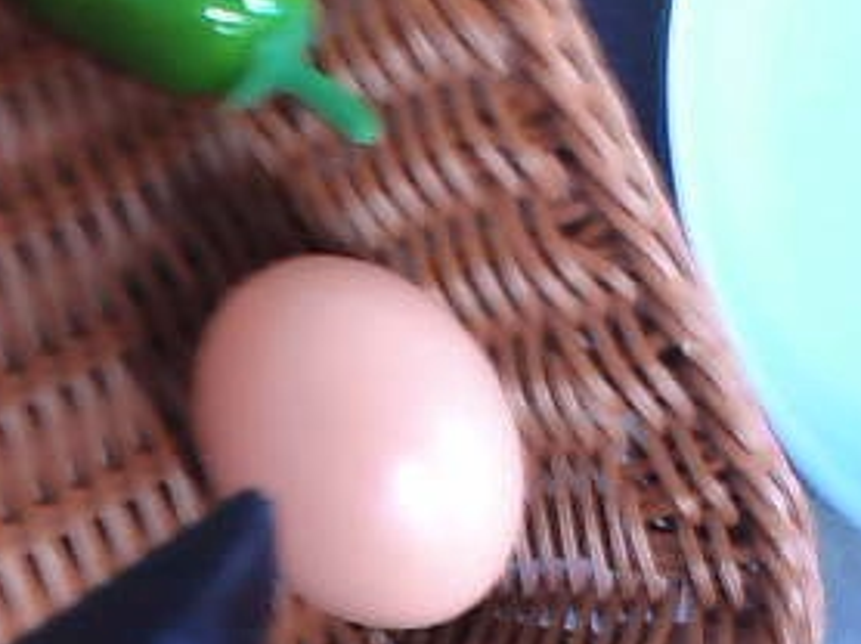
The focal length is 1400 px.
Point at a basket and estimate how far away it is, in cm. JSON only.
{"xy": [506, 184], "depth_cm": 22.7}
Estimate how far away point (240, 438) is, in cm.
20.6
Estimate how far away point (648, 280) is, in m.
0.224
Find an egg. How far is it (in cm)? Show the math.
Position in the image: (360, 438)
Opposite edges: (245, 281), (482, 598)
Size in pixels = √((482 − 245)² + (598 − 281)²) = 396 px
Real size ≈ 6.0 cm
Distance = focal length × real size / size in pixels = 1400 × 6.0 / 396 = 21.2 cm
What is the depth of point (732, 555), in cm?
22.6
